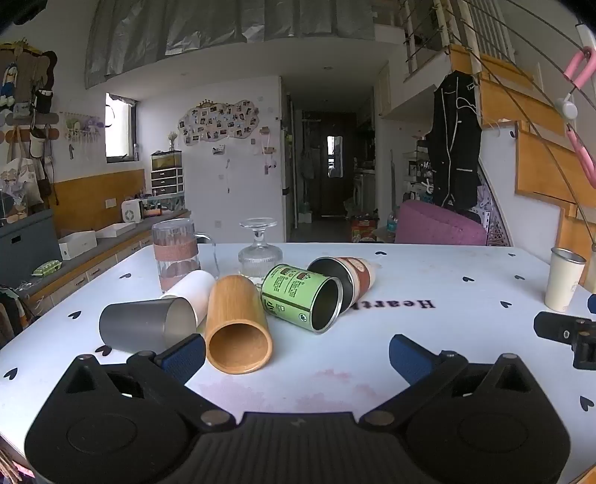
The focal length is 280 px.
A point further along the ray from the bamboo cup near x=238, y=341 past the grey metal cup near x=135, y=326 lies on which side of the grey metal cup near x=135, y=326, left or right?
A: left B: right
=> A
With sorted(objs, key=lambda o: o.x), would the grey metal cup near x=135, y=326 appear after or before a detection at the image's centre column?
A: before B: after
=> A
